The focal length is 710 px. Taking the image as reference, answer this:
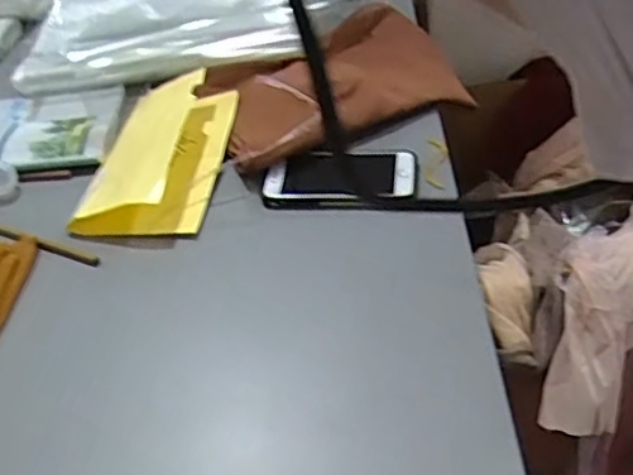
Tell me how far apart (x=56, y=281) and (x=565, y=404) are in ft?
1.538

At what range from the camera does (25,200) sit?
0.684 metres

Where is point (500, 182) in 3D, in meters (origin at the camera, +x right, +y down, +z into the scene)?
(0.258, -0.077, 1.013)

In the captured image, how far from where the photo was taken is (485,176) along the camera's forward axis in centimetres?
102.7

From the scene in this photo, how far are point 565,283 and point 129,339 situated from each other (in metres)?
0.408

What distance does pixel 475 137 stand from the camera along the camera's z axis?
0.949 m

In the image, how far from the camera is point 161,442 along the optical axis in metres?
0.540

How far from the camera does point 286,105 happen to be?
27.87 inches

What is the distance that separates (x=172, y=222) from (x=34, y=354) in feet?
0.537

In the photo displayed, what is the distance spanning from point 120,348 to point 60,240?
133mm

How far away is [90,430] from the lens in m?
0.537

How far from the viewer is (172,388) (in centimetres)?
56.0

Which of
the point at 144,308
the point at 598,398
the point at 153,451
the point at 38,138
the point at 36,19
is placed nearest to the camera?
the point at 153,451

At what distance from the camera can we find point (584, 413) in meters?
0.656

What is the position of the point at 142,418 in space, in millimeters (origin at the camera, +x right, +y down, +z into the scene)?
(-135, 140, 548)

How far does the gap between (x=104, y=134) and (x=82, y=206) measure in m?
0.110

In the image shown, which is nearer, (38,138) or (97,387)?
(97,387)

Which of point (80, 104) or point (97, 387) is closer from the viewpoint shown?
point (97, 387)

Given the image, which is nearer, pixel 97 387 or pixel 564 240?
pixel 97 387

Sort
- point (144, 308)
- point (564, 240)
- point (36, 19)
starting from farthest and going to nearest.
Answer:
point (36, 19)
point (564, 240)
point (144, 308)

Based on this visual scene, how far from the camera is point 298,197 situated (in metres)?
0.646

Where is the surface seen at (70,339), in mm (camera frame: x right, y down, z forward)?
(-199, 82, 570)

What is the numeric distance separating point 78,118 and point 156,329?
0.962 feet
